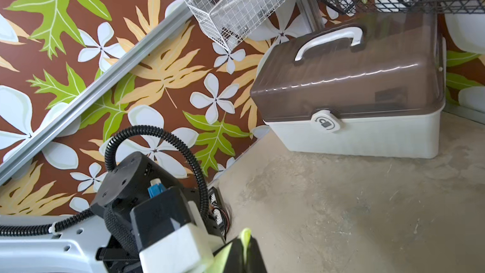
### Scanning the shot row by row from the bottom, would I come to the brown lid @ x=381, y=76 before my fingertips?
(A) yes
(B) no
(B) no

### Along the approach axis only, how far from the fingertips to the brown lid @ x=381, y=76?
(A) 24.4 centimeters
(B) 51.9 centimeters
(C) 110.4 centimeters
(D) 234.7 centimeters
(A) 24.4 centimeters

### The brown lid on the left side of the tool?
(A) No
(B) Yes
(A) No

